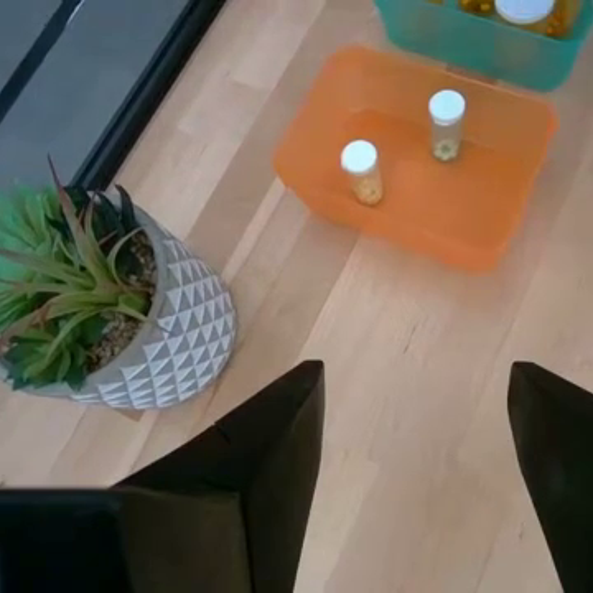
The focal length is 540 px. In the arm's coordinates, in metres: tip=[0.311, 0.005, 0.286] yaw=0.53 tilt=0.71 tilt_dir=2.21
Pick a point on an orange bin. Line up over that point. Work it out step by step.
Orange bin: at (448, 213)
Where the gripper would land: (421, 470)
Gap right in the picture: about 0.029 m
Gap up in the picture: about 0.202 m
Picture right, in the arm's axes = (cos(yaw), sin(yaw)) = (cos(0.53), sin(0.53)) = (0.863, 0.506)
Picture up, in the arm's axes = (-sin(yaw), cos(yaw)) = (-0.506, 0.863)
Move = gap right * picture right + gap up * picture up = 0.029 * (0.863, 0.506) + 0.202 * (-0.506, 0.863) = (-0.077, 0.189) m
New position = tip + move = (0.311, 0.005) + (-0.077, 0.189) = (0.234, 0.194) m
Distance to move = sqrt((-0.077)^2 + 0.189^2) = 0.204 m
Lined up to begin with (within 0.02 m)? 0.204 >= 0.02, so no
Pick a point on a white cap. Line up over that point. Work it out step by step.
White cap: at (448, 101)
Where the gripper would land: (421, 470)
Gap right in the picture: about 0.029 m
Gap up in the picture: about 0.258 m
Picture right, in the arm's axes = (cos(yaw), sin(yaw)) = (cos(0.53), sin(0.53)) = (0.863, 0.506)
Picture up, in the arm's axes = (-sin(yaw), cos(yaw)) = (-0.506, 0.863)
Move = gap right * picture right + gap up * picture up = 0.029 * (0.863, 0.506) + 0.258 * (-0.506, 0.863) = (-0.106, 0.237) m
New position = tip + move = (0.311, 0.005) + (-0.106, 0.237) = (0.205, 0.242) m
Distance to move = sqrt((-0.106)^2 + 0.237^2) = 0.260 m
Lined up to begin with (within 0.02 m)? 0.260 >= 0.02, so no
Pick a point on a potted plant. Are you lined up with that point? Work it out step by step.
Potted plant: at (93, 307)
Where the gripper would land: (421, 470)
Gap right in the picture: about -0.178 m
Gap up in the picture: about 0.079 m
Picture right, in the arm's axes = (cos(yaw), sin(yaw)) = (cos(0.53), sin(0.53)) = (0.863, 0.506)
Picture up, in the arm's axes = (-sin(yaw), cos(yaw)) = (-0.506, 0.863)
Move = gap right * picture right + gap up * picture up = -0.178 * (0.863, 0.506) + 0.079 * (-0.506, 0.863) = (-0.194, -0.022) m
New position = tip + move = (0.311, 0.005) + (-0.194, -0.022) = (0.117, -0.017) m
Distance to move = sqrt((-0.194)^2 + (-0.022)^2) = 0.195 m
Lined up (within 0.02 m)? 0.195 >= 0.02, so no
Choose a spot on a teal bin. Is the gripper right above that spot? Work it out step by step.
Teal bin: at (518, 56)
Where the gripper would land: (421, 470)
Gap right in the picture: about 0.090 m
Gap up in the picture: about 0.319 m
Picture right, in the arm's axes = (cos(yaw), sin(yaw)) = (cos(0.53), sin(0.53)) = (0.863, 0.506)
Picture up, in the arm's axes = (-sin(yaw), cos(yaw)) = (-0.506, 0.863)
Move = gap right * picture right + gap up * picture up = 0.090 * (0.863, 0.506) + 0.319 * (-0.506, 0.863) = (-0.084, 0.321) m
New position = tip + move = (0.311, 0.005) + (-0.084, 0.321) = (0.227, 0.326) m
Distance to move = sqrt((-0.084)^2 + 0.321^2) = 0.332 m
Lined up (within 0.02 m)? 0.332 >= 0.02, so no
